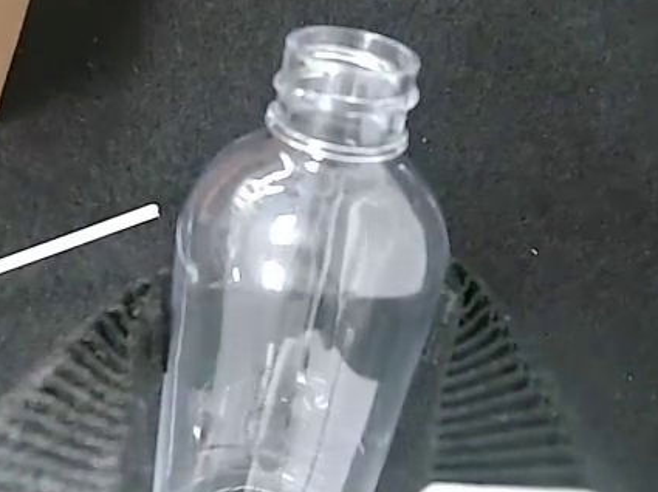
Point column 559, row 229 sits 7in from the camera.
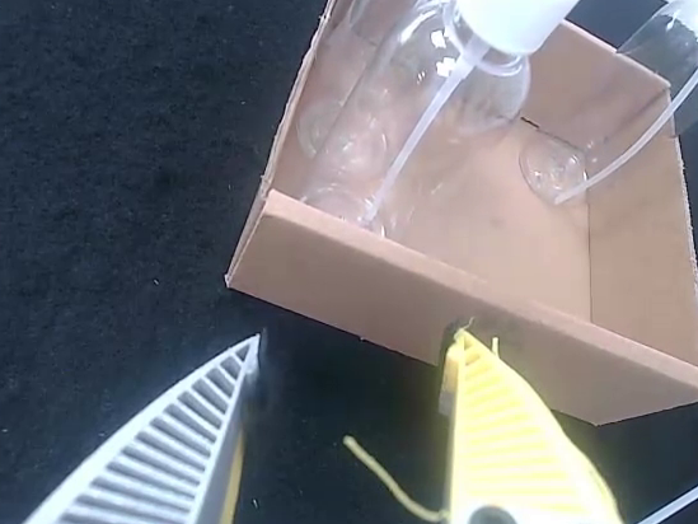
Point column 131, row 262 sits 7in from the camera.
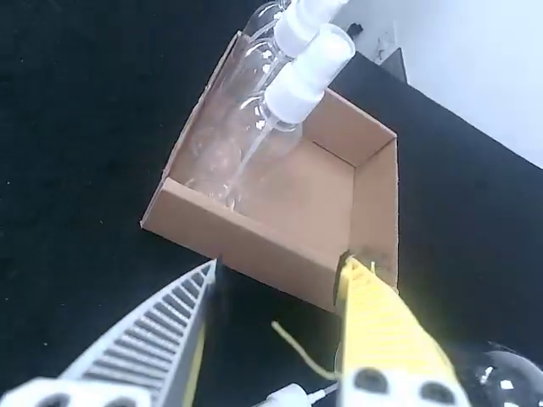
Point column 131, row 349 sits 3in from the camera.
